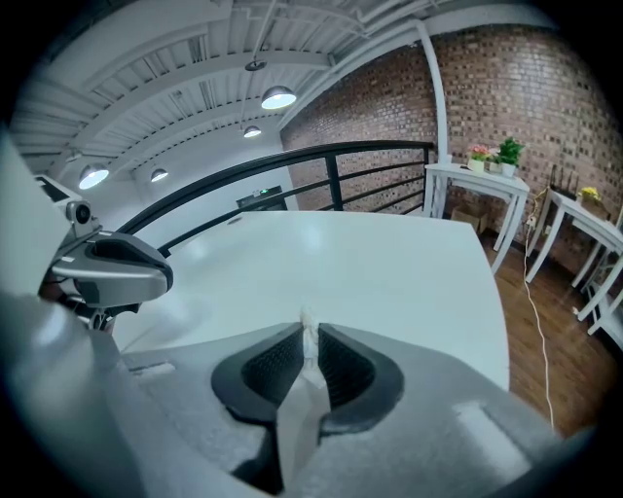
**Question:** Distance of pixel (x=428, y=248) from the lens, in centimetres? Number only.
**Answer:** 18.4

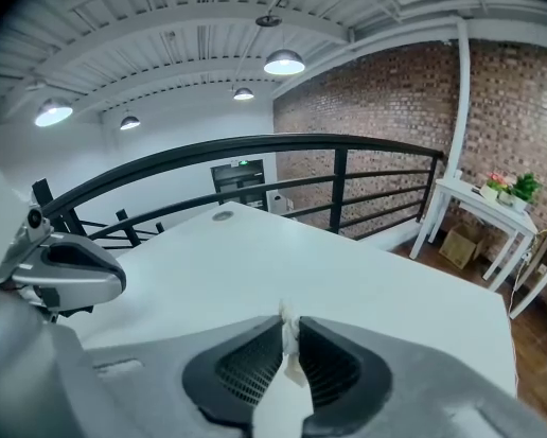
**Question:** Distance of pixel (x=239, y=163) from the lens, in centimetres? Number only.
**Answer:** 608.8

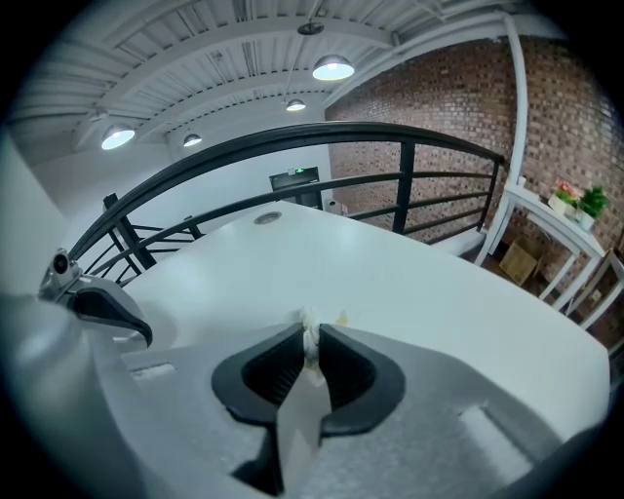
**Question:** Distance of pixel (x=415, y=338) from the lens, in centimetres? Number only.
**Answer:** 9.7

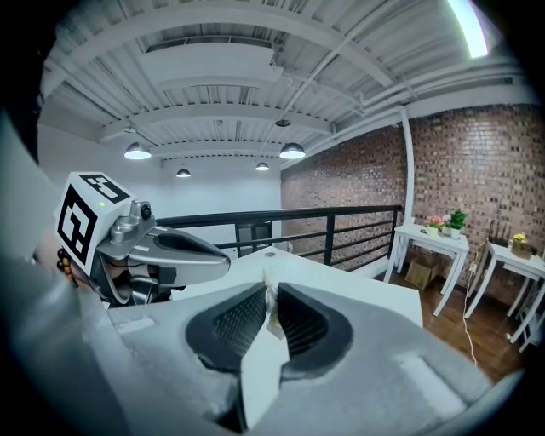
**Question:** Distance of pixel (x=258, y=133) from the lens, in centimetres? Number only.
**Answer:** 351.0

